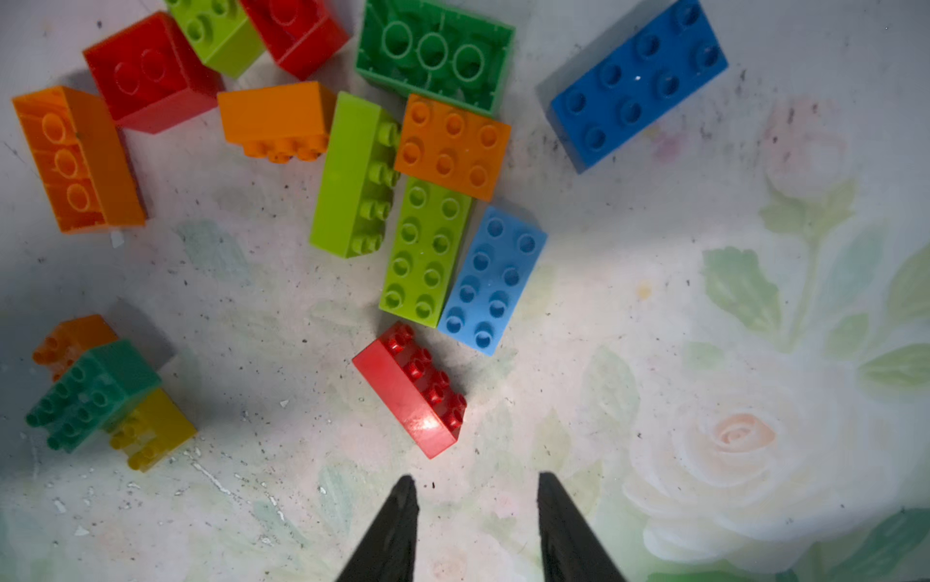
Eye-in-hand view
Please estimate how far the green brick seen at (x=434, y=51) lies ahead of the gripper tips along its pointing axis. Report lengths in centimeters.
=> 11.0
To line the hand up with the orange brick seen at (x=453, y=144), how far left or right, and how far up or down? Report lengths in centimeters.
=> left 0.9; up 8.0
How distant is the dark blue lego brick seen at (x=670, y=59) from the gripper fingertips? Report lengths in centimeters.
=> 16.9
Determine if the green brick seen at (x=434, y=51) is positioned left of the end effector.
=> yep
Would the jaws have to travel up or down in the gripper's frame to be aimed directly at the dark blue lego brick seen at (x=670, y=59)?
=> up
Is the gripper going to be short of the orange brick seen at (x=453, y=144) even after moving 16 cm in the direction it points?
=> nope
